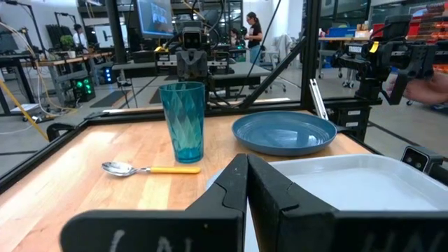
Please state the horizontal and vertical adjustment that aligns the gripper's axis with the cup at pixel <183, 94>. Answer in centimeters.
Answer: 8.9 cm to the left, 2.8 cm down.
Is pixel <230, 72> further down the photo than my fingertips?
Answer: No.
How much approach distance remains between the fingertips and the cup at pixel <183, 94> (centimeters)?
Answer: About 31.1 cm.
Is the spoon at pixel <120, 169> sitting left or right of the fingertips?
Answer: Left.
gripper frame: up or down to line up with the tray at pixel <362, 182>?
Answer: Down.
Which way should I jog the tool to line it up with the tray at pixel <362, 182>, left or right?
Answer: Right.
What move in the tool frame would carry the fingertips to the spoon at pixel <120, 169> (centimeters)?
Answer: 21.7 cm to the left, 16.9 cm down, 29.0 cm forward.
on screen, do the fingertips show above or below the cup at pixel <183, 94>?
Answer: Below.
